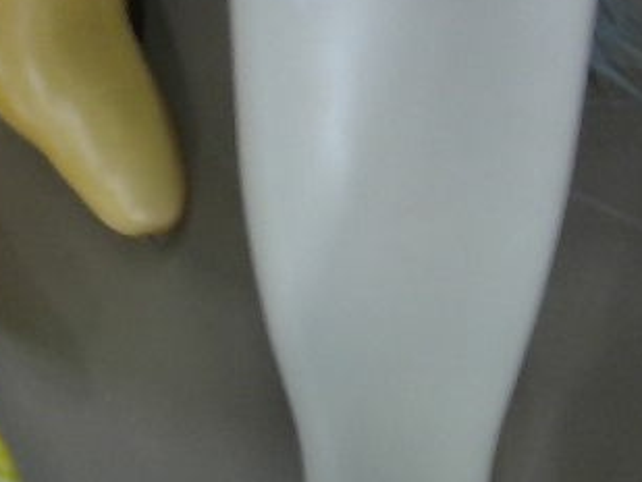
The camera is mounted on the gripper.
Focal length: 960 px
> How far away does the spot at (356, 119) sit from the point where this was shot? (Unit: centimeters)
12.2
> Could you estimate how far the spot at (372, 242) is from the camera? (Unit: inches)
4.9
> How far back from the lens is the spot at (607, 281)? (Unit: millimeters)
145
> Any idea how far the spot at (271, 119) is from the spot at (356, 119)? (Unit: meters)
0.012
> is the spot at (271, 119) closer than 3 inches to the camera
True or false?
false
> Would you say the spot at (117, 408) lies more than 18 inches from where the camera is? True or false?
false
